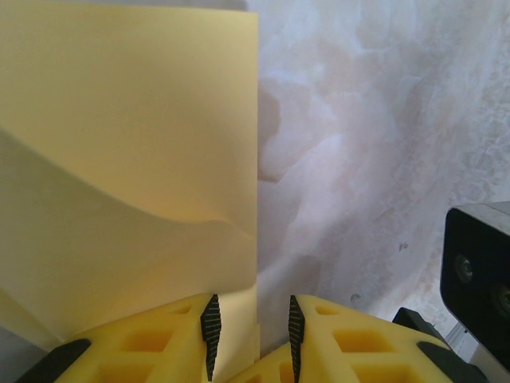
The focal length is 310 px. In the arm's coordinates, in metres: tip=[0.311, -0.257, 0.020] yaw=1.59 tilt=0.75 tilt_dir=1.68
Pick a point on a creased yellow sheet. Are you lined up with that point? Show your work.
Creased yellow sheet: at (128, 103)
Spot straight below the gripper: (234, 294)
Offset right in the picture ≈ -0.026 m
Offset up in the picture ≈ 0.061 m
Picture right, in the arm's axes = (cos(yaw), sin(yaw)) = (cos(1.59), sin(1.59)) = (-0.019, 1.000)
Picture up, in the arm's axes = (-sin(yaw), cos(yaw)) = (-1.000, -0.019)
Move = offset right · picture right + offset up · picture up = -0.026 · (-0.019, 1.000) + 0.061 · (-1.000, -0.019) = (-0.061, -0.027) m
New position = tip + move = (0.311, -0.257) + (-0.061, -0.027) = (0.250, -0.284) m
Distance to move = √((-0.061)² + (-0.027)²) = 0.067 m
Lined up (within 0.02 m)? 0.067 ≥ 0.02, so no
